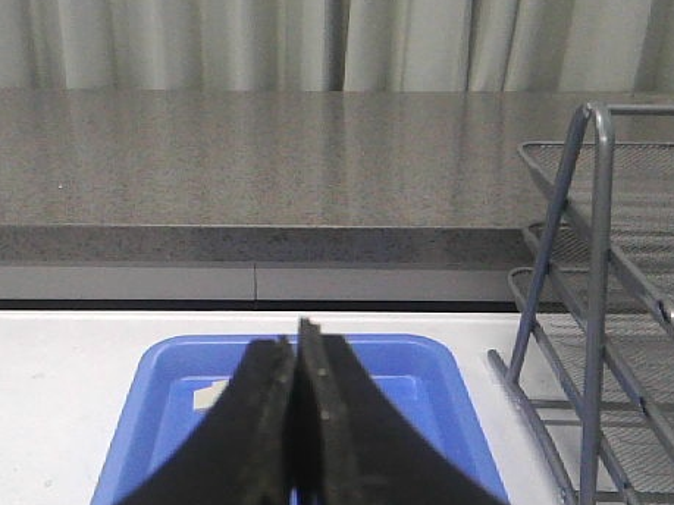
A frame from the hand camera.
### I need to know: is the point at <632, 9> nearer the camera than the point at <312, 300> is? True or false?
false

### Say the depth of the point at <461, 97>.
125 centimeters

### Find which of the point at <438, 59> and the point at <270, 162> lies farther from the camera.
the point at <438, 59>

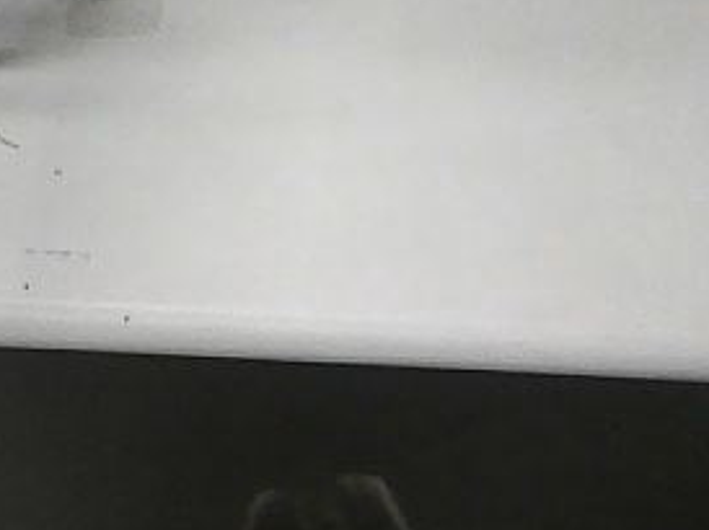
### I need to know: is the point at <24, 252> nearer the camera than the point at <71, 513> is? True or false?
true

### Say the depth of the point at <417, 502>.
105 centimeters

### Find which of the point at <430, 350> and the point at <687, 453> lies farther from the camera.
the point at <687, 453>

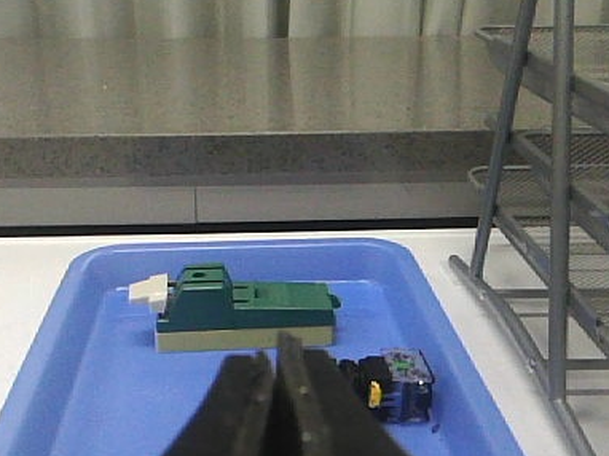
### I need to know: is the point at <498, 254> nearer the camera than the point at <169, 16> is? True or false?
true

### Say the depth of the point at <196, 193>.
73 centimeters

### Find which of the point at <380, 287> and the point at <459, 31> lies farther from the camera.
the point at <459, 31>

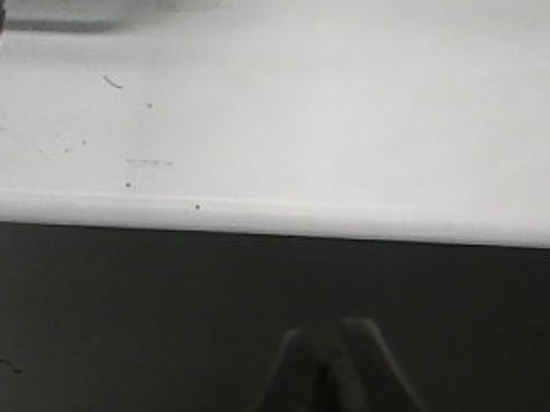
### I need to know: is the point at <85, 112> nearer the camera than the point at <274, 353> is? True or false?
true

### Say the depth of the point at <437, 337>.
104 centimeters

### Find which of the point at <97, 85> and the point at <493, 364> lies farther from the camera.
the point at <493, 364>

